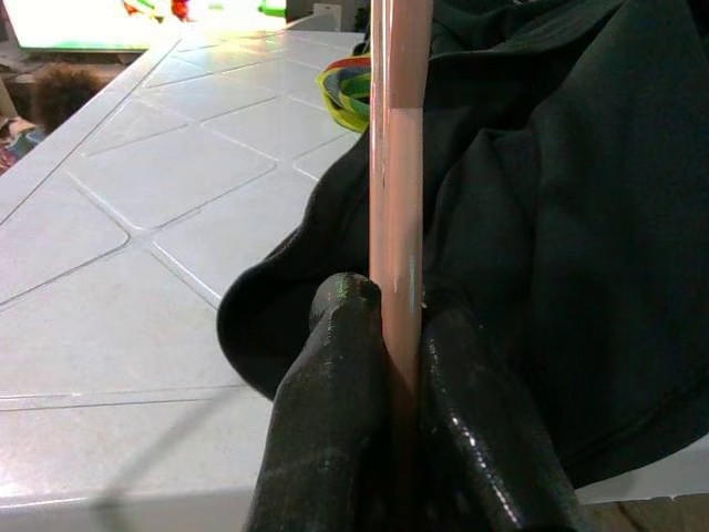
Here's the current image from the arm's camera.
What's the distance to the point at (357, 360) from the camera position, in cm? The depth is 6.2 centimetres.
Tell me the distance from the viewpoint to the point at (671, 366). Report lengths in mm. Approximately 123 millimetres.
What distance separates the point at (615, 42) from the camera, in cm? The depth is 16.7 centimetres.
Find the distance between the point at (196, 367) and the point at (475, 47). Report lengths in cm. About 27.6 centimetres apart.
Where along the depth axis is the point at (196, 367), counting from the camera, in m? Roughly 0.158 metres from the viewpoint.
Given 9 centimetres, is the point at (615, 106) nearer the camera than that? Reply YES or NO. NO.
